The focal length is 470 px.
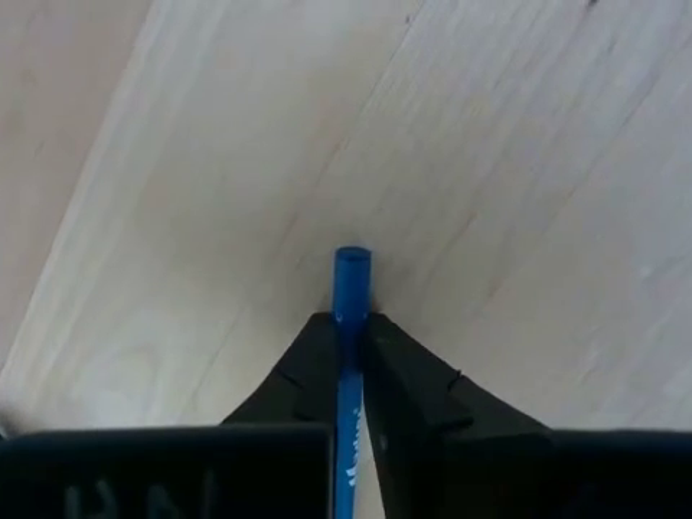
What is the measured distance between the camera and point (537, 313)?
98 millimetres

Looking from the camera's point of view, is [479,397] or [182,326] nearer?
[479,397]

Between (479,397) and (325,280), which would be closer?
(479,397)

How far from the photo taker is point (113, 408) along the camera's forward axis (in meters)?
0.106

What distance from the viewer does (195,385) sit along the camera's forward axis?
0.103 metres

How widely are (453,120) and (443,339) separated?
0.044m

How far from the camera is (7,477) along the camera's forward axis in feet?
0.108

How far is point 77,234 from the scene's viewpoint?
0.093m

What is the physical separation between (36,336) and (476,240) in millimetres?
98

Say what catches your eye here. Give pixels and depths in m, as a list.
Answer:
- thin blue stick (349, 290): 0.094 m

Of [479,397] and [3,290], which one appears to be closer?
[479,397]

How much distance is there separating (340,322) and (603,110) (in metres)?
0.062

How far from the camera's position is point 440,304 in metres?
0.098

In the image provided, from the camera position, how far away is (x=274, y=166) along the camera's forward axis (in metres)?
0.089

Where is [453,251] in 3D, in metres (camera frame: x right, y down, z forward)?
(0.021, -0.002, 0.094)

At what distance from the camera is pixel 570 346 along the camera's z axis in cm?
10.0

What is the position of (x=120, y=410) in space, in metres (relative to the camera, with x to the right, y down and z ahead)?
(-0.053, 0.036, 0.106)

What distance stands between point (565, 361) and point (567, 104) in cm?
5.2
